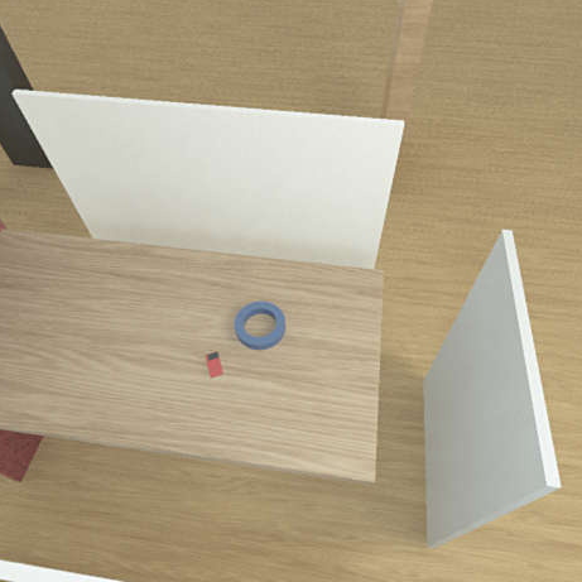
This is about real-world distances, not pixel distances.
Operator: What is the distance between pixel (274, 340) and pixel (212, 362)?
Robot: 14.2 centimeters
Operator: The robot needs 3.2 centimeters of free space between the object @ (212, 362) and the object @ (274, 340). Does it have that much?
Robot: yep
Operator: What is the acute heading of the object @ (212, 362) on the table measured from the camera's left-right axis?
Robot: 72°
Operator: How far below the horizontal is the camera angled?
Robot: 55°
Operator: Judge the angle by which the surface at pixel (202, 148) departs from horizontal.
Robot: 90°
